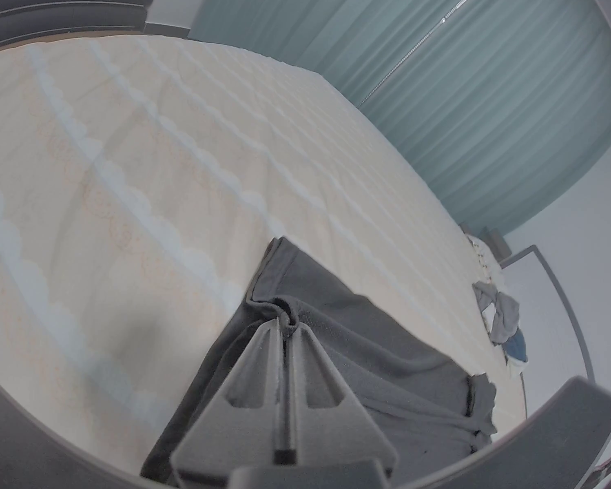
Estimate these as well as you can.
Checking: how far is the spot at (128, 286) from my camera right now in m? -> 0.088
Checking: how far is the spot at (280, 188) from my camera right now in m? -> 0.215
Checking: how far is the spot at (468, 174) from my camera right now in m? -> 1.364
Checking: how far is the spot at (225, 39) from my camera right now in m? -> 1.204
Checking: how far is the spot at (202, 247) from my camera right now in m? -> 0.129
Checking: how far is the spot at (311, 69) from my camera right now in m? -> 1.201
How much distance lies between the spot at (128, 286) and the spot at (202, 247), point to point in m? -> 0.053
